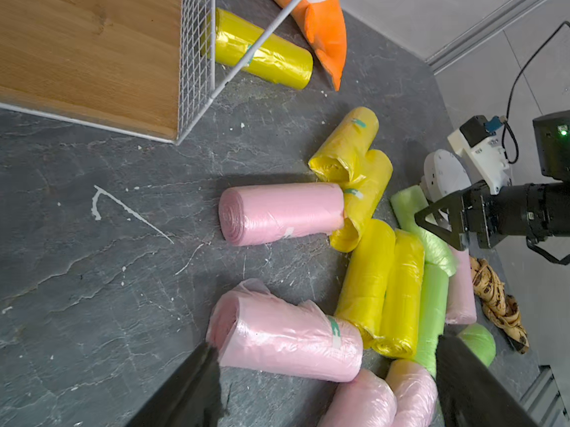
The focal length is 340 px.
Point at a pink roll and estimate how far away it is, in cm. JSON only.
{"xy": [272, 212], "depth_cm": 30.0}
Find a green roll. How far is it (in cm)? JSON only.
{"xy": [435, 278], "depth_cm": 44.6}
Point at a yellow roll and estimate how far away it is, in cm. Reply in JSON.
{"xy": [372, 259], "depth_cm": 37.5}
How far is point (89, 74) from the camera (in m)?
0.265
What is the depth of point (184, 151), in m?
0.309
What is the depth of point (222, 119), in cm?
35.3
